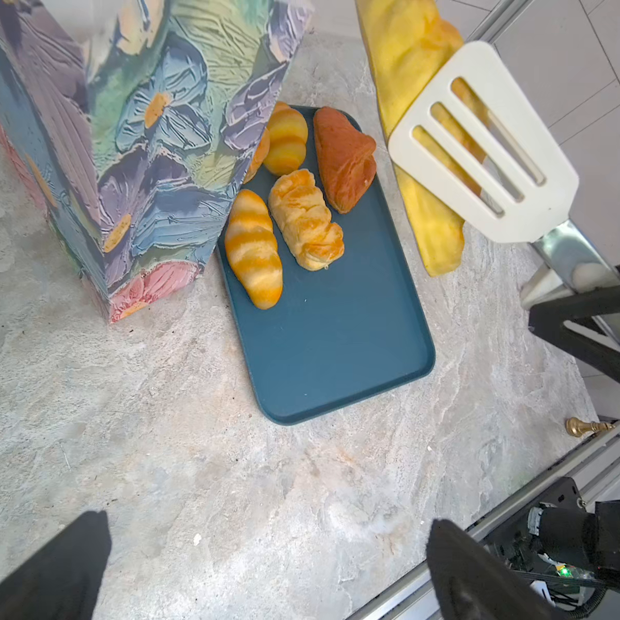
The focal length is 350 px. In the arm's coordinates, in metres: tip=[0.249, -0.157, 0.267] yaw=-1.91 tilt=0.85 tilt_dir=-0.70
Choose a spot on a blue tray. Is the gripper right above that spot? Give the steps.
Blue tray: pixel (340, 343)
Where the gripper would land: (158, 474)
Error right in the picture ≈ 0.201 m
Error up in the picture ≈ 0.137 m
Picture right, in the arm's axes = (cos(yaw), sin(yaw)) = (cos(-1.91), sin(-1.91)) = (-0.333, -0.943)
Picture up, in the arm's axes = (-sin(yaw), cos(yaw)) = (0.943, -0.333)
Move = error right * picture right + error up * picture up = 0.201 * (-0.333, -0.943) + 0.137 * (0.943, -0.333) = (0.062, -0.235) m
New position = tip + move = (0.249, -0.157) + (0.062, -0.235) = (0.311, -0.392) m
Distance to move = sqrt(0.062^2 + (-0.235)^2) = 0.243 m
Lined up (within 0.02 m)? 0.243 >= 0.02, so no
